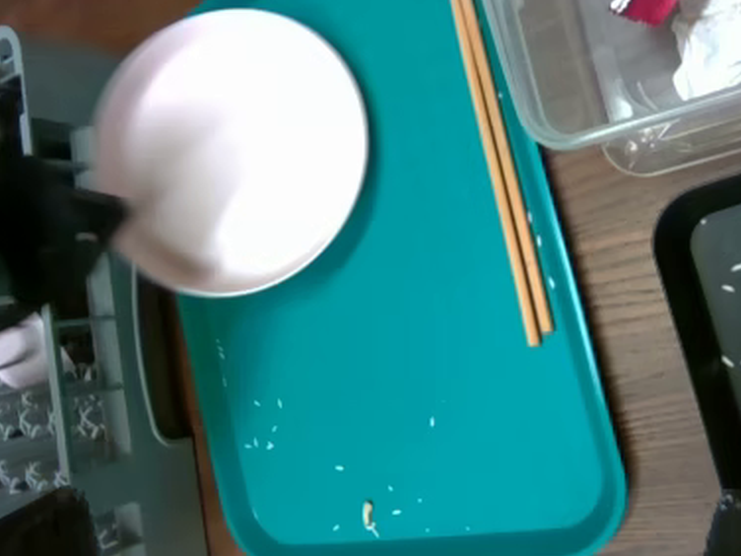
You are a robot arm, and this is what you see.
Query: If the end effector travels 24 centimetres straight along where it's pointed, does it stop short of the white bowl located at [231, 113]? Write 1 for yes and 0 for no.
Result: 1
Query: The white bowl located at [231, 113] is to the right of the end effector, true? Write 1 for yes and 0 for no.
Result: 0
